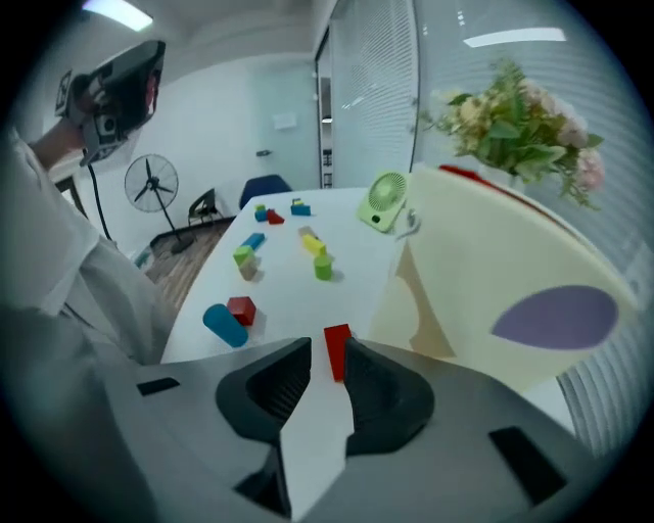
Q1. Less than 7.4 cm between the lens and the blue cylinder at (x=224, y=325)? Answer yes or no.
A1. No.

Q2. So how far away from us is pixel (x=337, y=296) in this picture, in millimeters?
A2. Approximately 233 mm.

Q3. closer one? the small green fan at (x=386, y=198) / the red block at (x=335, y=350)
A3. The red block.

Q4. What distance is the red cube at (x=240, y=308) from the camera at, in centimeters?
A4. Approximately 17.9 cm.

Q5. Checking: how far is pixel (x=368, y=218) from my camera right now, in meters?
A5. Approximately 0.405 m.

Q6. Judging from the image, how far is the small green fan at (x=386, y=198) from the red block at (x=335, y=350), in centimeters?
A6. Approximately 36.5 cm.

